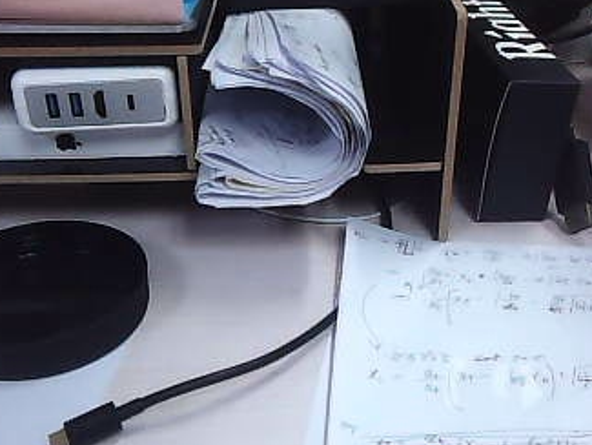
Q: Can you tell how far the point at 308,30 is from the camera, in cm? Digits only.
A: 40.4
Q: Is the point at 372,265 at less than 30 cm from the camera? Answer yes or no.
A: no
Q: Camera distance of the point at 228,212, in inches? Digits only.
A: 18.0
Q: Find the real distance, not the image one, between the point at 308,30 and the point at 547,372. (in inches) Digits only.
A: 7.6
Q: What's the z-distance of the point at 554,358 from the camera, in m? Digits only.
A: 0.348
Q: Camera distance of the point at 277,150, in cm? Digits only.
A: 38.9
